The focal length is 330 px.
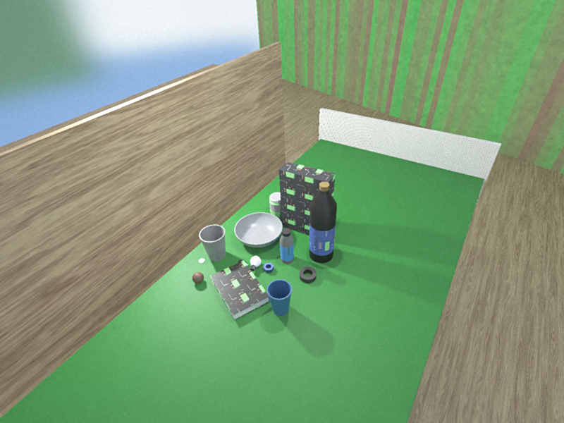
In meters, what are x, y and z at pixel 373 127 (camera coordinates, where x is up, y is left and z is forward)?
(0.432, -0.472, 1.721)

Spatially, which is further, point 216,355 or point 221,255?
point 221,255

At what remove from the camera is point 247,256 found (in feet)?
4.039

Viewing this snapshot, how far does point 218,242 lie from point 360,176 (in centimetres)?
80.5

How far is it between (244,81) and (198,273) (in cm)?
98.0

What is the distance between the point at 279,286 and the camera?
3.378 feet

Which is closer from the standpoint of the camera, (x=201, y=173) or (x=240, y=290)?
(x=240, y=290)

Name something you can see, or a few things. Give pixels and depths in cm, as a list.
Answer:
- bottle (286, 247): 114.2 cm
- cup (213, 247): 116.0 cm
- book (240, 290): 108.2 cm
- box (300, 194): 120.0 cm

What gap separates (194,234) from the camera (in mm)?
1664

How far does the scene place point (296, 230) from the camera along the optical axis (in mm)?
1325

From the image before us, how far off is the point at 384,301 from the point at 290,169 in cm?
54.0

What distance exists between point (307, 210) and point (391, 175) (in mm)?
601

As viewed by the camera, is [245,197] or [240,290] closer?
[240,290]

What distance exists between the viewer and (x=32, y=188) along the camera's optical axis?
3.195 ft

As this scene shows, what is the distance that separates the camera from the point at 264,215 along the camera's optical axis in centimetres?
135.1

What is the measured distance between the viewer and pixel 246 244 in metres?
1.222

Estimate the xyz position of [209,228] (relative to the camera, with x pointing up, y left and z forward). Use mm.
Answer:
(-63, 263, 1211)

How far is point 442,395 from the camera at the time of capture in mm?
1710
